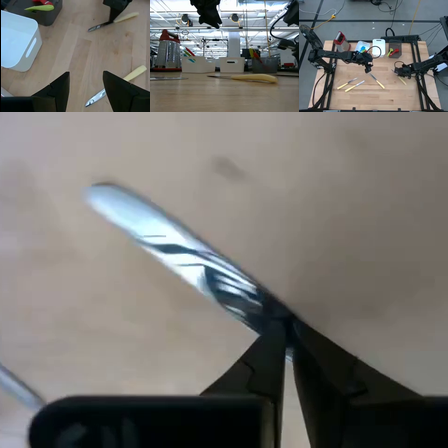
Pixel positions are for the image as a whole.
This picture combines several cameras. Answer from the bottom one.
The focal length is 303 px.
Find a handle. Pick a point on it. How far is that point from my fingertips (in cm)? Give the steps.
Where the fingertips would meet: pixel (286, 334), depth ≈ 10.9 cm
Handle: pixel (258, 310), depth ≈ 11.3 cm
Ahead = object depth − fingertip depth = 11.3 − 10.9 = 0.4 cm
Right of the fingertips ≈ -1.0 cm
Down from the fingertips ≈ -0.8 cm
Distance = √(ahead² + right² + down²) = √(0.4² + (-1.0)² + (-0.8)²) = 1.3 cm
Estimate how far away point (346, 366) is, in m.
0.070
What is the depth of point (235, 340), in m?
0.123
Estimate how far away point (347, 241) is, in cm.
9.3
